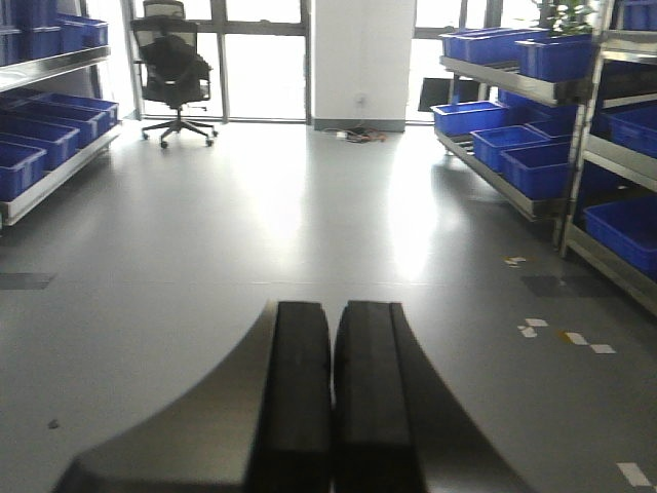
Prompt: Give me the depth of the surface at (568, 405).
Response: 145.7 centimeters, roughly.

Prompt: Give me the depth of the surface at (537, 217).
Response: 242.9 centimeters, roughly.

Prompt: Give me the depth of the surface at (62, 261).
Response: 220.3 centimeters, roughly.

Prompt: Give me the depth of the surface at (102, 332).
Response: 171.9 centimeters, roughly.

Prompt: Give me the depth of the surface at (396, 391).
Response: 8.4 centimeters, roughly.

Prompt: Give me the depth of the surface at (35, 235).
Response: 244.3 centimeters, roughly.

